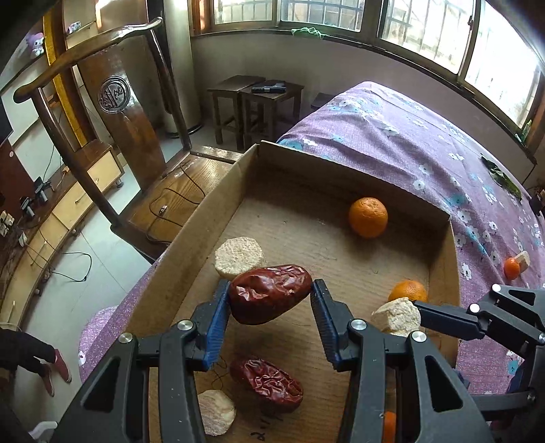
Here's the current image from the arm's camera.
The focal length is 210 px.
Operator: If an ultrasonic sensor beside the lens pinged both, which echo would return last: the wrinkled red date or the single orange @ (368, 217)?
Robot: The single orange.
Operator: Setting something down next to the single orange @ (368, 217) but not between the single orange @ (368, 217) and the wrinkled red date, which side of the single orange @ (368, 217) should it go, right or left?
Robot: Right.
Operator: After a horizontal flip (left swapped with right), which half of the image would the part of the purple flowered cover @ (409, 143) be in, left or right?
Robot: Left.
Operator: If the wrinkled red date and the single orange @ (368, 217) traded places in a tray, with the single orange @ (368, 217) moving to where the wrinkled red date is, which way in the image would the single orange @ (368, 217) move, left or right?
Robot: Left.
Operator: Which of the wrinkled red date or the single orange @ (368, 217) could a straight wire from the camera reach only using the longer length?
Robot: The single orange.
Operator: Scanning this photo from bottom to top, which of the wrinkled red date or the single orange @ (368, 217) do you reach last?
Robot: The single orange.
